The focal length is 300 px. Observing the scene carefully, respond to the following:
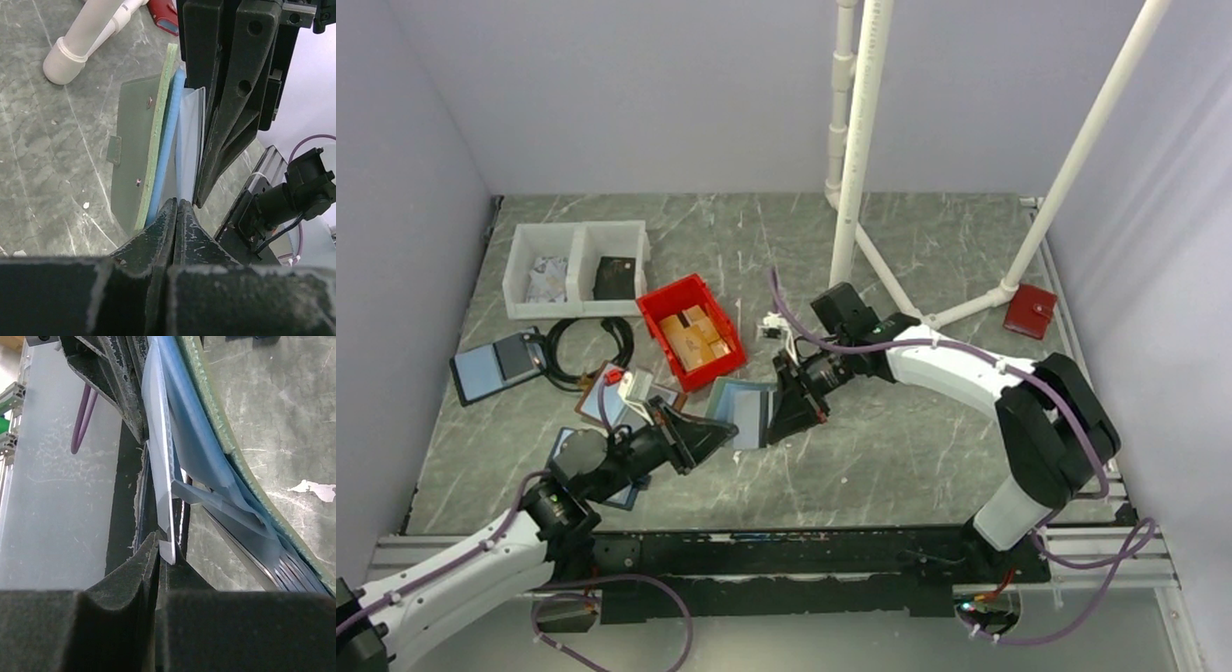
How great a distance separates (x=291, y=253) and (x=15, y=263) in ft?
1.905

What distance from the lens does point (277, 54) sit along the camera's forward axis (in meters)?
0.189

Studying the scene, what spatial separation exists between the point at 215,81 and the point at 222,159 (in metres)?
0.054

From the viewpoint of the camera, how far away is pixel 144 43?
21.73 inches

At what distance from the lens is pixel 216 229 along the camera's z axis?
0.427 m

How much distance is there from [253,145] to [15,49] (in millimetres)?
505

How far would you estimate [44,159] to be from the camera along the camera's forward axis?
0.967 feet

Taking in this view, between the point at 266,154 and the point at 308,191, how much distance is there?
0.294 metres

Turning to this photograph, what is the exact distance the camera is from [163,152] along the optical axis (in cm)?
12.9

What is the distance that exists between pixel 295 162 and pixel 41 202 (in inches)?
14.65

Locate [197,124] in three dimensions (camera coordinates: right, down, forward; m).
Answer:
(0.016, -0.024, 0.167)

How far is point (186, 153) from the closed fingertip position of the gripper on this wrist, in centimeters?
2.6

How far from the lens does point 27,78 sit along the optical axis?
0.328m

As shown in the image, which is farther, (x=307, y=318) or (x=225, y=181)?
(x=225, y=181)

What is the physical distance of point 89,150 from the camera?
1.106 feet

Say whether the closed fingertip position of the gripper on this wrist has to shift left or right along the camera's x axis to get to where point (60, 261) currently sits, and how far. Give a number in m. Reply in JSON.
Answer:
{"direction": "left", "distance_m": 0.019}

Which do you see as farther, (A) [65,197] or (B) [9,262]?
(A) [65,197]

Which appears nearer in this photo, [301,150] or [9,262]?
[9,262]

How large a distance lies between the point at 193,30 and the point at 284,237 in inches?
19.16

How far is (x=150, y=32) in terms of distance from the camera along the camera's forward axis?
59.1cm

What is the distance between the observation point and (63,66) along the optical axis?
0.328 m

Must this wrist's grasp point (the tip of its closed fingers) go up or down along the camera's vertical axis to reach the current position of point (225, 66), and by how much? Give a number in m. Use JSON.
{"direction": "up", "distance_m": 0.079}

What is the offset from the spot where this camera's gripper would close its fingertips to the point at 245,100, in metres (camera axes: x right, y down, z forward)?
(0.040, -0.058, 0.027)

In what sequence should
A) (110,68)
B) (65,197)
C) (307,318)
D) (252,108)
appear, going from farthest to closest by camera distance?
(110,68) → (65,197) → (252,108) → (307,318)

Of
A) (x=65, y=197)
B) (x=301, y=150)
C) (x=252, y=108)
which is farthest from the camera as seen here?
(x=301, y=150)

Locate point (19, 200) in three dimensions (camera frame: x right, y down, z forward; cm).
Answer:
(-12.2, 2.7, 26.0)

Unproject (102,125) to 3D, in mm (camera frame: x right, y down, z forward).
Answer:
(-77, -51, 372)
